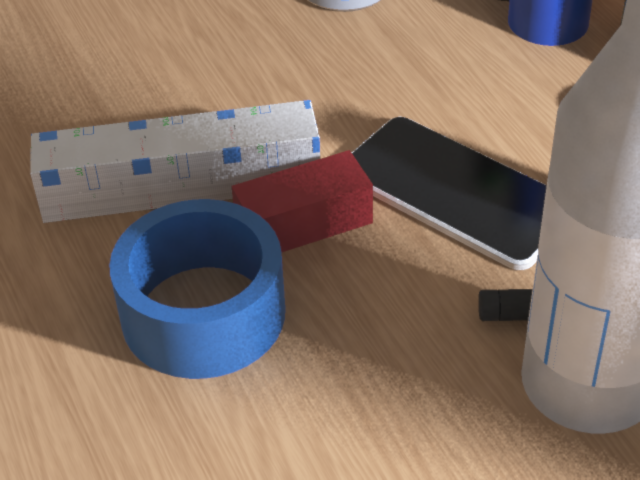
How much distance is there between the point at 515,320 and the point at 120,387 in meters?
0.230

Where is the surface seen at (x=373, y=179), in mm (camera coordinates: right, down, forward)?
(35, -39, 816)

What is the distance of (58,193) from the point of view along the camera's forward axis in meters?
0.791

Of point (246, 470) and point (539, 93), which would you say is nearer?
point (246, 470)

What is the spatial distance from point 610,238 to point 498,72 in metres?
0.346

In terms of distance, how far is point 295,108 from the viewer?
0.812m

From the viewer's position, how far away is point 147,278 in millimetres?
754

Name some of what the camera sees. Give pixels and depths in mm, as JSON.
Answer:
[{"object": "phone", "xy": [455, 190], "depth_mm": 806}]

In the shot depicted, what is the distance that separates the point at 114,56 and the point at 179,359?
31.0 cm

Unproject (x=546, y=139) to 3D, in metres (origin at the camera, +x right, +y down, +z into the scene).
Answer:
(0.153, -0.068, 0.851)

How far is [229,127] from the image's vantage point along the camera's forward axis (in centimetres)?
80.1

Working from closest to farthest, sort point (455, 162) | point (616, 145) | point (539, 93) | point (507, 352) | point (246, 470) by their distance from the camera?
1. point (616, 145)
2. point (246, 470)
3. point (507, 352)
4. point (455, 162)
5. point (539, 93)

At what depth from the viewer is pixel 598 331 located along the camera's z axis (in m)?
0.624

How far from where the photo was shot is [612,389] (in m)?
0.654

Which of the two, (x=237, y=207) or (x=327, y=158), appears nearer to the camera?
(x=237, y=207)

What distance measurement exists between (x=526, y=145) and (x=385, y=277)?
15.4 cm

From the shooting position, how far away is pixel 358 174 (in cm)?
78.2

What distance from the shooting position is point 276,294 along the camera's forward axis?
0.713 m
